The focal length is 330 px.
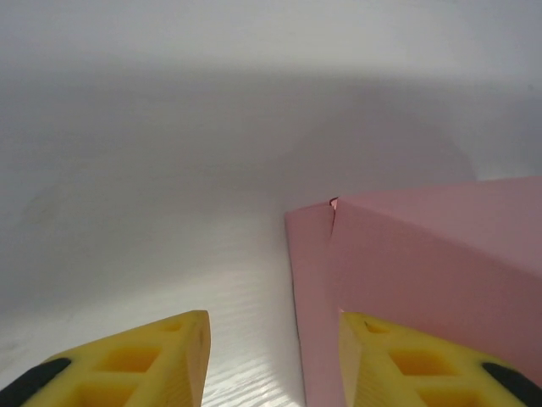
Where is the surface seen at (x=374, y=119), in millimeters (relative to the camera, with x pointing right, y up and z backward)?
(62, 49, -193)

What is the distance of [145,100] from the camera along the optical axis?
14.3 cm

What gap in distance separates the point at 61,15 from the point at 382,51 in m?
0.167

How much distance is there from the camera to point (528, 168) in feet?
0.815

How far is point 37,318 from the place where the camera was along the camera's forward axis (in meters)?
0.122

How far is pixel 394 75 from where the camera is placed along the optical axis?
0.661ft

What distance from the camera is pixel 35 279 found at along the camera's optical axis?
122mm

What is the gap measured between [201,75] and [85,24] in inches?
1.99

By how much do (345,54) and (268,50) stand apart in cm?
4.8

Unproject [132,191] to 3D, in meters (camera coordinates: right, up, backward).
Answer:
(-0.057, 0.005, -0.138)

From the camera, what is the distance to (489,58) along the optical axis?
0.240 m

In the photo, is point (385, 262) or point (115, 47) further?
point (115, 47)

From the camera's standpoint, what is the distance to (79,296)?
128 millimetres

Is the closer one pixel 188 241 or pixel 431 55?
pixel 188 241

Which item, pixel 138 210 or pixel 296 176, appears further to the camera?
pixel 296 176

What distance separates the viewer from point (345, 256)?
4.40 inches

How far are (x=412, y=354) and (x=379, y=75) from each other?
6.72 inches

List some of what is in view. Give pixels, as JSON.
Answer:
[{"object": "box", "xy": [423, 271]}]
